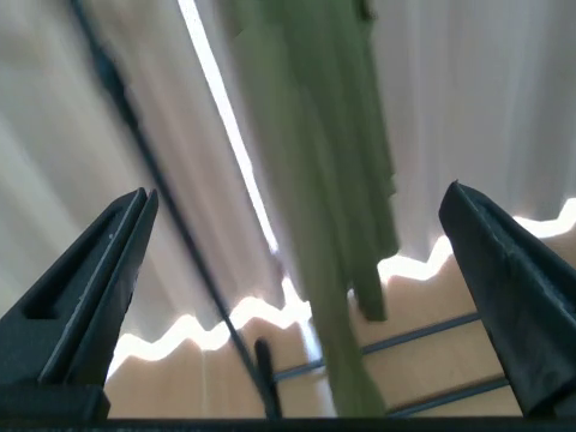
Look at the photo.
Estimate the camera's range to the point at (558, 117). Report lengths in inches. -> 35 in, roughly.
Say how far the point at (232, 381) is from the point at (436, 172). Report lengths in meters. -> Close to 0.74 m.
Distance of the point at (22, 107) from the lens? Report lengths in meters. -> I'd say 0.72 m.
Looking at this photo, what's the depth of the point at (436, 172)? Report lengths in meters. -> The camera is 0.93 m from the point at (436, 172).
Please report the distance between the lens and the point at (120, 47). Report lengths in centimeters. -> Roughly 69 cm.
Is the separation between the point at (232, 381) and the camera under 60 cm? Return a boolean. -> False
